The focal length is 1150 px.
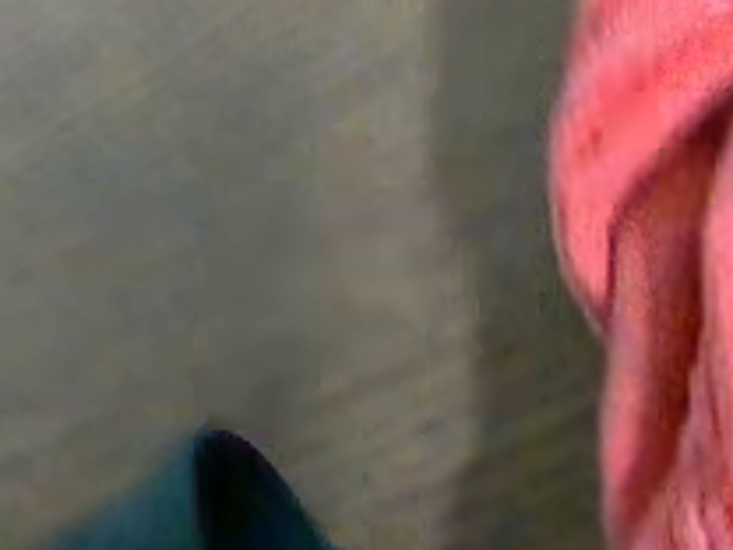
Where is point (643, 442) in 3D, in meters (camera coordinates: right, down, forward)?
(0.021, 0.013, 0.094)

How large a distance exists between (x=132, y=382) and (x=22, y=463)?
0.055ft

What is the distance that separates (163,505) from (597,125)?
2.41 inches

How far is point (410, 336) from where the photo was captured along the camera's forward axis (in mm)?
126

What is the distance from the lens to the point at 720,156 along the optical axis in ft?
0.316

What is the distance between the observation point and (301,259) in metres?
0.134

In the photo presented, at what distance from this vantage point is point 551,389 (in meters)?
0.119

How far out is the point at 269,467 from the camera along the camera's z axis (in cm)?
12.4

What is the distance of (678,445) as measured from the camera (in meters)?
0.091

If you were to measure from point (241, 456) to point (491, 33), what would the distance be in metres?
0.057

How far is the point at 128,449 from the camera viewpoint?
130 millimetres

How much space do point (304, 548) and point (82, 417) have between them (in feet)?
0.111

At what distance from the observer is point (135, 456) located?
0.129 metres

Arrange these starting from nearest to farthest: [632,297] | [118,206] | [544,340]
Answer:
[632,297]
[544,340]
[118,206]

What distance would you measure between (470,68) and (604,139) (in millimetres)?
41

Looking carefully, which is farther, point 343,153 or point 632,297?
point 343,153

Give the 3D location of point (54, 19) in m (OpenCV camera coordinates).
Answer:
(-0.045, -0.036, 0.163)

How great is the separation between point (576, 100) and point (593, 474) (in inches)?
1.42

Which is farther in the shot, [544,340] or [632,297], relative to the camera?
[544,340]

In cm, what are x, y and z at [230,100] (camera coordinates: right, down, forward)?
(-1.8, -2.2, 14.7)

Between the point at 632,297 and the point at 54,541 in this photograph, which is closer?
the point at 632,297

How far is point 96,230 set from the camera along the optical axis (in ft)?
0.474

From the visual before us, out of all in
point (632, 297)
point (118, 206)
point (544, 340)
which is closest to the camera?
point (632, 297)
